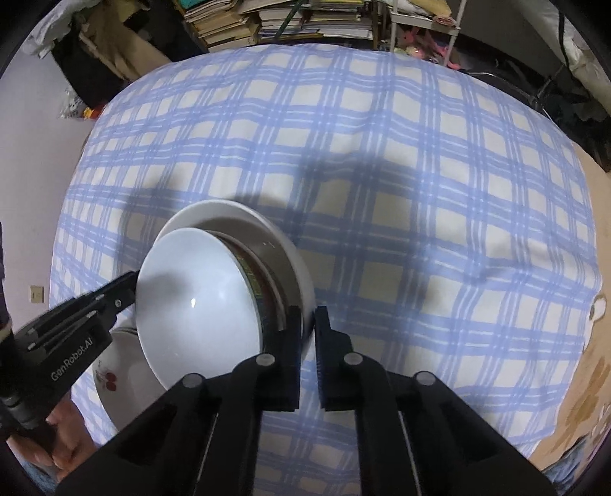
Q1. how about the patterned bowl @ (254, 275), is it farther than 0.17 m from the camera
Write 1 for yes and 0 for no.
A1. 0

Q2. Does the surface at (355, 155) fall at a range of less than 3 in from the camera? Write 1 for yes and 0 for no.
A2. 0

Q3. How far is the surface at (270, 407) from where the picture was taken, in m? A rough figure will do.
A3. 0.06 m

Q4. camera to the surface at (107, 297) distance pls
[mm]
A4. 113 mm

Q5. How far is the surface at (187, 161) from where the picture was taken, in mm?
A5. 198 mm

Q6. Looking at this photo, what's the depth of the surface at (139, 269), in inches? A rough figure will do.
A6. 8 in

